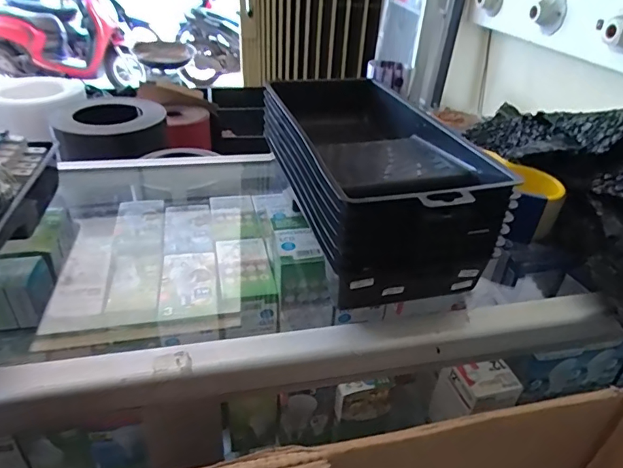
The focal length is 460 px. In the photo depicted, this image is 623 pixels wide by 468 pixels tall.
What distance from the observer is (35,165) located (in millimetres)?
515

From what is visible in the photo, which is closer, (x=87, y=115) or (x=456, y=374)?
(x=456, y=374)

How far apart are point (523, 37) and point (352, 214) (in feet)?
4.785

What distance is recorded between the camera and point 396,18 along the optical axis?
1935mm

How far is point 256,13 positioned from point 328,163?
199.4cm

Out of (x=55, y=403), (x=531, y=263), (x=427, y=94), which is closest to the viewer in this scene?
(x=55, y=403)

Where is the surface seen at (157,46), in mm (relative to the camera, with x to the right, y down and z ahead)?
(-628, -764, 1881)

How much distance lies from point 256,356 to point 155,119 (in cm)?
75.3

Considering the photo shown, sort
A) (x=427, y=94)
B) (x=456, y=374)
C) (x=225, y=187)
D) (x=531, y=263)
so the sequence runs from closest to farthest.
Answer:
(x=456, y=374) < (x=531, y=263) < (x=225, y=187) < (x=427, y=94)

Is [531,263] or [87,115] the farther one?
[87,115]

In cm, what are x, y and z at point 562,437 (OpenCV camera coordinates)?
(22.8, 18.4, 41.9)

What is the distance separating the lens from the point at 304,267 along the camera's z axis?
0.493 metres

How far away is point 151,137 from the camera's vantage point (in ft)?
3.144

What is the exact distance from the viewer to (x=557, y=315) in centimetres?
42.7

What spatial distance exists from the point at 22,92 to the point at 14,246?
0.686 metres

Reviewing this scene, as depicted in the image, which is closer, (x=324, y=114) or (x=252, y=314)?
(x=252, y=314)

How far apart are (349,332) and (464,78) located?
1642mm

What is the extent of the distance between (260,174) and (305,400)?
1.123ft

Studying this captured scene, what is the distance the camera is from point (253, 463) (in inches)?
12.79

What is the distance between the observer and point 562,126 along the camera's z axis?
59.5 centimetres

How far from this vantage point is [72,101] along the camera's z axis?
1.053 meters

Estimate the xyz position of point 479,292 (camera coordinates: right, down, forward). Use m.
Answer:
(0.190, 0.067, 0.522)

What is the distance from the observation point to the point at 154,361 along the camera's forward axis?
348 millimetres
